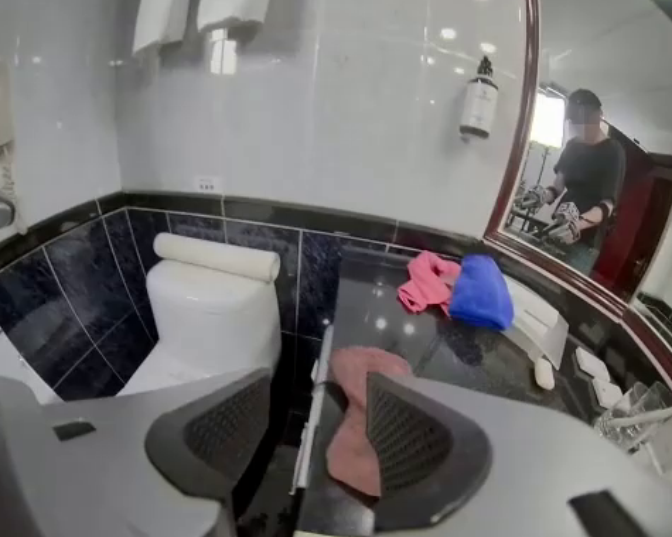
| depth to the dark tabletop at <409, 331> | 32.4 cm |
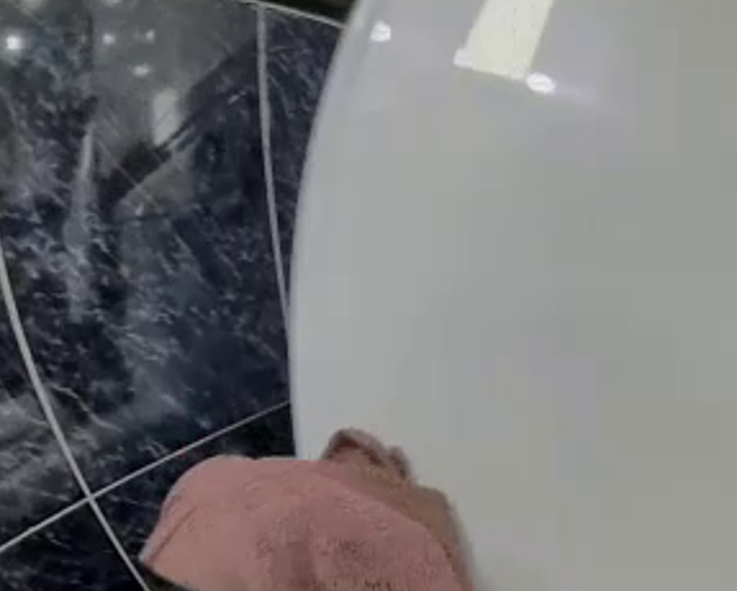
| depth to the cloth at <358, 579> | 8.0 cm |
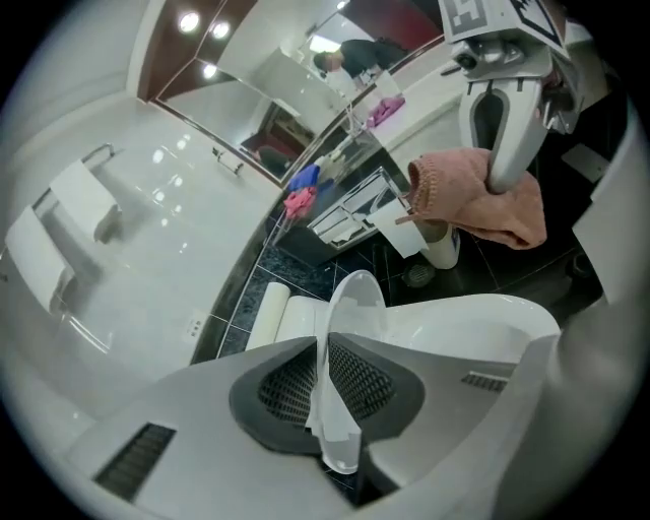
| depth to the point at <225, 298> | 42.9 cm |
